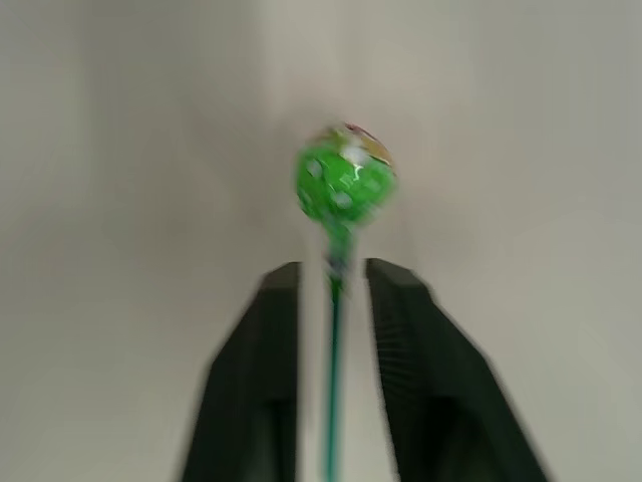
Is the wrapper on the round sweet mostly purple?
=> No, it's mostly green.
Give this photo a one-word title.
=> Lollipop
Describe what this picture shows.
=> A wrapped lollipop on a thin stick lies on a pale surface, with two dark gripper fingers on either side of the stick.
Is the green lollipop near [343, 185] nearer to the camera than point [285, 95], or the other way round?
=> the green lollipop near [343, 185]
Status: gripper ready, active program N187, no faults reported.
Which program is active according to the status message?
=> N187
